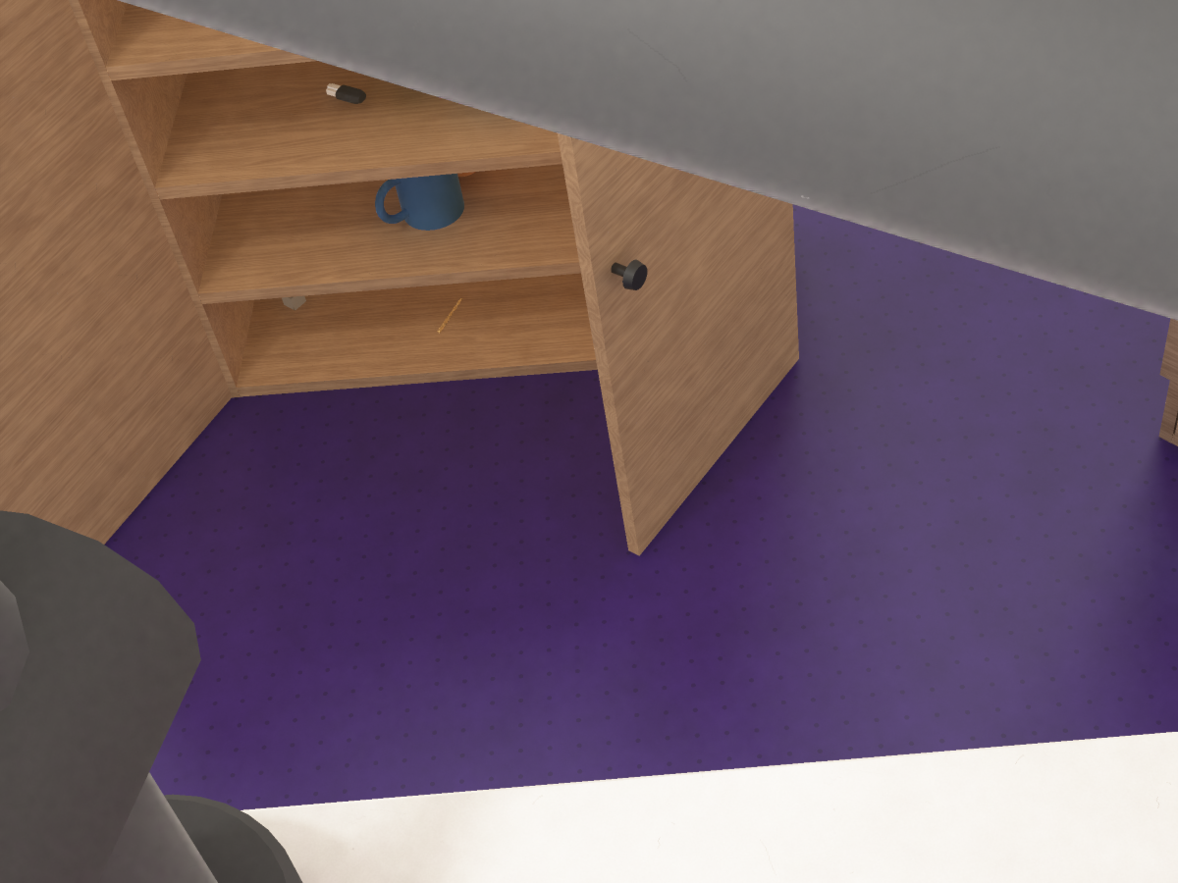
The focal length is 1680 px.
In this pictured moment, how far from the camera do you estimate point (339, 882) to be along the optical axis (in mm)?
595

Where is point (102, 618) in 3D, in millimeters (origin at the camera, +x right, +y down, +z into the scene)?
(-130, 47, 446)

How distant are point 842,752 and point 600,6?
148.7 centimetres

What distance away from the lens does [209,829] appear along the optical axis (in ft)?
1.888

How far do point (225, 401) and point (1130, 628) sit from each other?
1.054m

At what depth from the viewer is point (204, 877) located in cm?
53.1

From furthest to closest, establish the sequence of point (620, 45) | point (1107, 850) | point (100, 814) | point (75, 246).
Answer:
1. point (75, 246)
2. point (1107, 850)
3. point (100, 814)
4. point (620, 45)

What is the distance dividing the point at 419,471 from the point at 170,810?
138.4 centimetres

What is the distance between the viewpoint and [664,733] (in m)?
1.633

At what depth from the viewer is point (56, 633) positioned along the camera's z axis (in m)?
0.436

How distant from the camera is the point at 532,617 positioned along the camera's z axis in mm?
1744

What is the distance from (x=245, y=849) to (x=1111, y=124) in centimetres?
47.1

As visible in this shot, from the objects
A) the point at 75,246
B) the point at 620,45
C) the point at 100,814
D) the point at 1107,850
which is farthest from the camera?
the point at 75,246

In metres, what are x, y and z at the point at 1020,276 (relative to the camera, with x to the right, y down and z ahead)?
(0.511, -0.196, 1.987)

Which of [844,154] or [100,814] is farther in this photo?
[100,814]

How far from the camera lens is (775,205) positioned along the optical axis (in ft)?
5.672

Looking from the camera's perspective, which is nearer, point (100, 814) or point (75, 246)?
point (100, 814)

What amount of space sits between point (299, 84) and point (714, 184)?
0.534 m

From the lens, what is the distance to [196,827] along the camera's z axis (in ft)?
1.892

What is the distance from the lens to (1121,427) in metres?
1.816

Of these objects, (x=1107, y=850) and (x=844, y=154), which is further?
(x=1107, y=850)

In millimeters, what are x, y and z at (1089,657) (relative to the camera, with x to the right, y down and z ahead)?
(487, 211, 1631)
